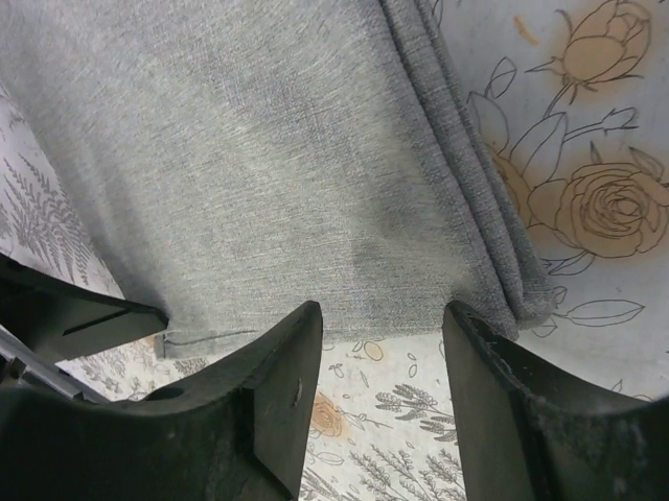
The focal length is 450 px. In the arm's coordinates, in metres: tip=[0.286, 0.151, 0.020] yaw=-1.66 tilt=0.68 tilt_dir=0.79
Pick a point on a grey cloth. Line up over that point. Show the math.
Grey cloth: at (258, 138)
Where the gripper would land: (405, 291)
Offset right in the picture ≈ -0.063 m
Offset up in the picture ≈ 0.049 m
Picture right, in the arm's axes = (cos(yaw), sin(yaw)) = (cos(-1.66), sin(-1.66)) = (-0.089, -0.996)
Picture up, in the arm's axes = (-sin(yaw), cos(yaw)) = (0.996, -0.089)
Move = offset right * picture right + offset up * picture up = -0.063 * (-0.089, -0.996) + 0.049 * (0.996, -0.089) = (0.054, 0.058) m
Goal = tip + move = (0.286, 0.151) + (0.054, 0.058) = (0.340, 0.209) m
Distance to move = sqrt(0.054^2 + 0.058^2) = 0.079 m
Lined up before the move (within 0.02 m)? 0.079 >= 0.02, so no
